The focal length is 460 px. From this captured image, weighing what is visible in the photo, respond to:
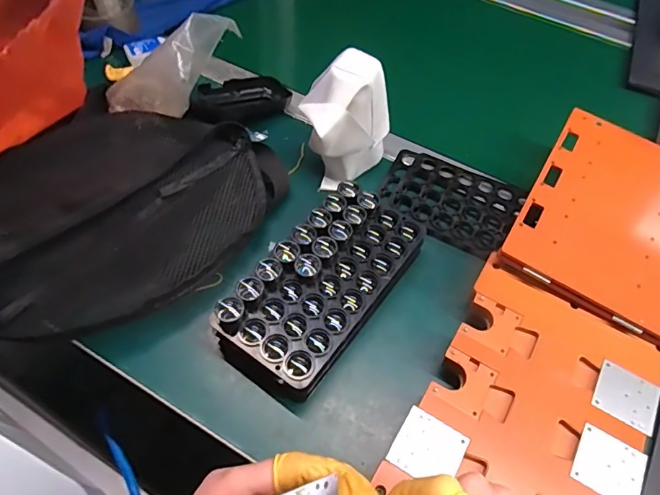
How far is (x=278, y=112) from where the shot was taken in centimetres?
58.3

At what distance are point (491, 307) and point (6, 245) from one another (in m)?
0.42

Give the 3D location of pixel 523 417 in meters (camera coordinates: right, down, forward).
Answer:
(0.149, 0.131, 0.343)

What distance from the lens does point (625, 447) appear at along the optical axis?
0.33 metres

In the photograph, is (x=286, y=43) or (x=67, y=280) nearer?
(x=67, y=280)

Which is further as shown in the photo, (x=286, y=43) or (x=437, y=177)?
(x=286, y=43)

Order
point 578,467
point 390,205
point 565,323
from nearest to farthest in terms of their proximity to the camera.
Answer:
point 578,467
point 565,323
point 390,205

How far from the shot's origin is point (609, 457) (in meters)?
0.32

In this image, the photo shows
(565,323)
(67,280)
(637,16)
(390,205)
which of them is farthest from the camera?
(637,16)

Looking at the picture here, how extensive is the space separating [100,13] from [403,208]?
0.49 meters

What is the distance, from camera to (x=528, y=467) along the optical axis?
0.32 metres

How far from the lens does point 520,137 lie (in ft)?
2.72

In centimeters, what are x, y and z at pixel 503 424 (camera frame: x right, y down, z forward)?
(13.2, 13.5, 34.0)

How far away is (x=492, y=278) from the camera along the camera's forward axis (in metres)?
0.41

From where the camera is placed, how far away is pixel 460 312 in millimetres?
438

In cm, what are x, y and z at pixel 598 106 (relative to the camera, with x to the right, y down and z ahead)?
(45.2, -23.7, 73.9)

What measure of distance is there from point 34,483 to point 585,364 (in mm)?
486

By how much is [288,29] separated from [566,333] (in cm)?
103.8

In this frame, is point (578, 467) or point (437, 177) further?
point (437, 177)

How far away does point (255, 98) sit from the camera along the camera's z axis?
57.8cm

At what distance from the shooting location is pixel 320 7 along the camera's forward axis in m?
0.93

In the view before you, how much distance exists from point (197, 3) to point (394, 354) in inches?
23.89

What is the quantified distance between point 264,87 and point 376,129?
0.19m
